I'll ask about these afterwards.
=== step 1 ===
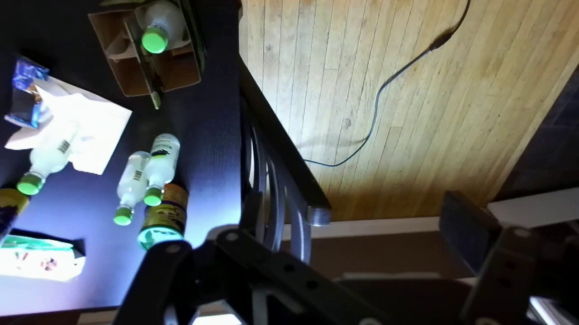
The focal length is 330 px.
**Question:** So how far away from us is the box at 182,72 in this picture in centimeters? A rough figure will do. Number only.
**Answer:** 49

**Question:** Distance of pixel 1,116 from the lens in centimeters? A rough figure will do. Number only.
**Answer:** 58

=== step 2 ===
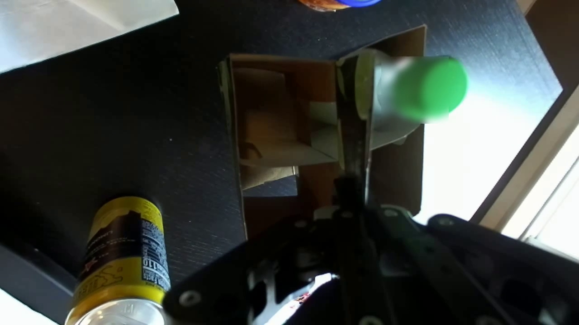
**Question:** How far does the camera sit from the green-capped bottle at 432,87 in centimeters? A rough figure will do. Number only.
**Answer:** 12

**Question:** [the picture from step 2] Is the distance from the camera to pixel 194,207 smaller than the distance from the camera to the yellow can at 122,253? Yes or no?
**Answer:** No.

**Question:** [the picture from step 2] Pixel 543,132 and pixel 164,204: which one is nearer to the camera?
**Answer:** pixel 164,204

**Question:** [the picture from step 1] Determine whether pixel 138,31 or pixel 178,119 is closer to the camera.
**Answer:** pixel 138,31

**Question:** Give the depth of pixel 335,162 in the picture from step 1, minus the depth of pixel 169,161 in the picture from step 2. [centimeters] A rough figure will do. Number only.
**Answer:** 148

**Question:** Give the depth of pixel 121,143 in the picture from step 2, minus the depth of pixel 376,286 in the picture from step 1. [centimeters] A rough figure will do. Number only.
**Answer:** 20

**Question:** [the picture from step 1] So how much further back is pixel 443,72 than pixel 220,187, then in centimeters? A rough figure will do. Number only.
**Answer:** 79

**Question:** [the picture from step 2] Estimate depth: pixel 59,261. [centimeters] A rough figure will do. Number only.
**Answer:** 30

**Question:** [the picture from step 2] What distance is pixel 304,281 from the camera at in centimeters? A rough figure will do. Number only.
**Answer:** 12

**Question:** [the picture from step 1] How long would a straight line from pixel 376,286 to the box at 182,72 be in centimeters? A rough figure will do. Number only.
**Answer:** 47

